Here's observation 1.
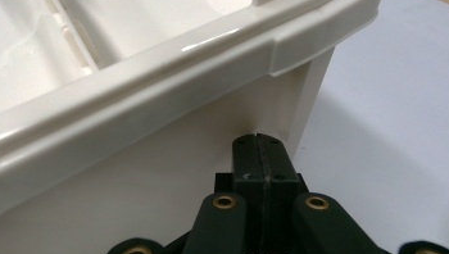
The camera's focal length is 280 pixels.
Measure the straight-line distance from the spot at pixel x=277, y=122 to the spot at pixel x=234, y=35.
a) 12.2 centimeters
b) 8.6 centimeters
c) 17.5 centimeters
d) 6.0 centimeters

d) 6.0 centimeters

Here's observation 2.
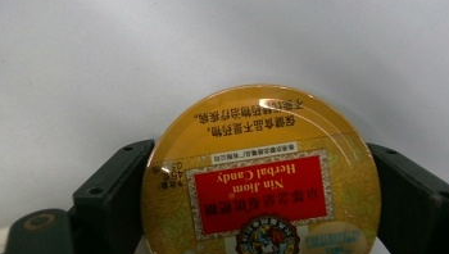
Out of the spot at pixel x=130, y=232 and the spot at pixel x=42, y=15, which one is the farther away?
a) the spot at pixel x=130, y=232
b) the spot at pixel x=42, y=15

b) the spot at pixel x=42, y=15

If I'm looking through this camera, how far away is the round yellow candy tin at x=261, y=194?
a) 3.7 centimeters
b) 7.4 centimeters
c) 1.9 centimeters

b) 7.4 centimeters

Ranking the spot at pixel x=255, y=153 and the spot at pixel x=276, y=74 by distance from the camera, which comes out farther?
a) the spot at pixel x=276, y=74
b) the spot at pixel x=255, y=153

a) the spot at pixel x=276, y=74

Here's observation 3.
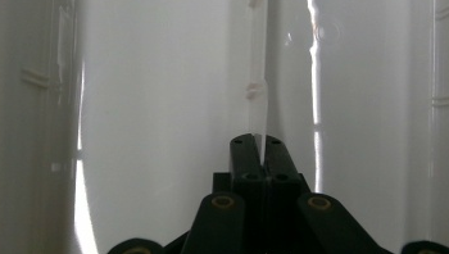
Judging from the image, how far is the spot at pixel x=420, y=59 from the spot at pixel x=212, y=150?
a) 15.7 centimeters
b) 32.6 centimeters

a) 15.7 centimeters

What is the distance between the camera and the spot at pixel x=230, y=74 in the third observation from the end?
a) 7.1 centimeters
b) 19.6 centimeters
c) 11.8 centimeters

a) 7.1 centimeters

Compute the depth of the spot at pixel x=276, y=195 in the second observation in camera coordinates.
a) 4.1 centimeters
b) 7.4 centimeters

b) 7.4 centimeters

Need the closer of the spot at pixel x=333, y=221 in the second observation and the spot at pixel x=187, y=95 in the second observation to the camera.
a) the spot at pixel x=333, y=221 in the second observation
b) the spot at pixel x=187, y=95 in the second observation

a) the spot at pixel x=333, y=221 in the second observation

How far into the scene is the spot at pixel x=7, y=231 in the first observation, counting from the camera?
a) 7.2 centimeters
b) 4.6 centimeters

a) 7.2 centimeters

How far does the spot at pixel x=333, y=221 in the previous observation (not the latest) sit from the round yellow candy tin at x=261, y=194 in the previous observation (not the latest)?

2.1 centimeters

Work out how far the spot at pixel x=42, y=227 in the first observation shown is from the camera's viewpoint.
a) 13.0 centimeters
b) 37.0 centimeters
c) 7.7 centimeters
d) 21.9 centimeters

c) 7.7 centimeters

